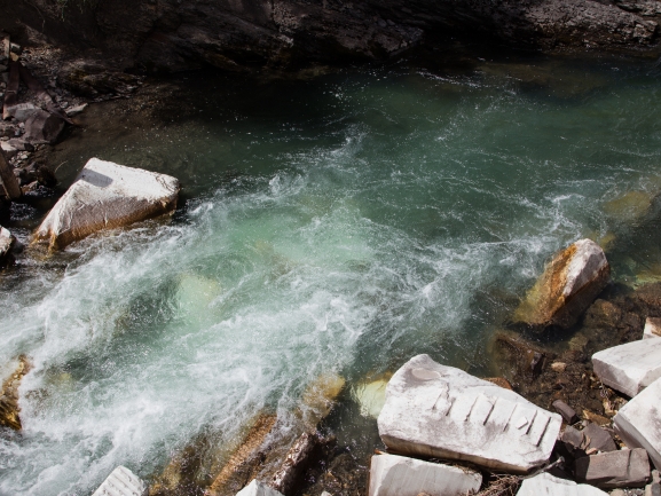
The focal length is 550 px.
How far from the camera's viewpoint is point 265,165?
26.9 ft

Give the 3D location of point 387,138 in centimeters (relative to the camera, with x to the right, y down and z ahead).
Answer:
(89, -171, 862)

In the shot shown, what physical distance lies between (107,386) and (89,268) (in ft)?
5.80

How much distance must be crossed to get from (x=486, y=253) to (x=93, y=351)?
4.39m

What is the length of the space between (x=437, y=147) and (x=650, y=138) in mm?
3169

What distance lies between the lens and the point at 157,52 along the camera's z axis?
1066 centimetres

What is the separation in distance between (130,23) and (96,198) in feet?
17.3

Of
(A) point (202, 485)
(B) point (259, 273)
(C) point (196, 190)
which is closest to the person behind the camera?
(A) point (202, 485)

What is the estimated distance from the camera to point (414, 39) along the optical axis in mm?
11508

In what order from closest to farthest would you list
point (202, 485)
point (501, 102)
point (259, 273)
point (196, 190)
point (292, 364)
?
1. point (202, 485)
2. point (292, 364)
3. point (259, 273)
4. point (196, 190)
5. point (501, 102)

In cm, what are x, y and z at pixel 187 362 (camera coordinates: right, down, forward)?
(-139, 111, 538)

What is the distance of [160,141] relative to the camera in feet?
29.0

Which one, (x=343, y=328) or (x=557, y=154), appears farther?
(x=557, y=154)

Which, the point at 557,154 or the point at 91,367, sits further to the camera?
the point at 557,154

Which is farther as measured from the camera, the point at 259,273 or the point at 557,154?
the point at 557,154

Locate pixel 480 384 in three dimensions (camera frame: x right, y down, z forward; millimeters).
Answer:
(1235, 1121, 4551)

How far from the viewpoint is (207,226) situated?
7.10 m

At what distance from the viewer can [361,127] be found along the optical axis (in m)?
8.93

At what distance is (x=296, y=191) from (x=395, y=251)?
1.80 metres

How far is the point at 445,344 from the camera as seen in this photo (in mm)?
5552

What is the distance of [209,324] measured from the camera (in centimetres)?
574

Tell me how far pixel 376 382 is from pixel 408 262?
1670 millimetres

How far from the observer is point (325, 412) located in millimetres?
4938
